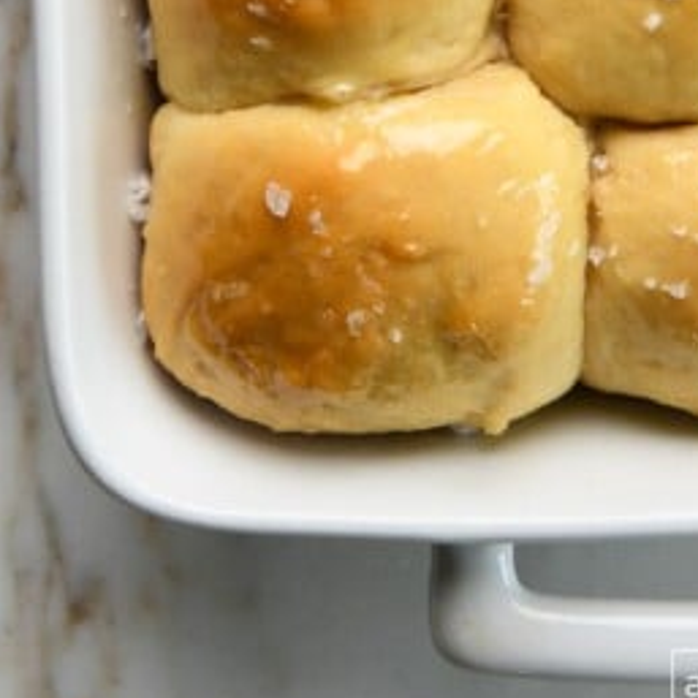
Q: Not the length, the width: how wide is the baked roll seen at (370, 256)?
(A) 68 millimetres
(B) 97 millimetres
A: (A) 68 millimetres
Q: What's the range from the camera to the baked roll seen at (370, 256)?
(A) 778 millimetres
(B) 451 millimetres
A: (B) 451 millimetres
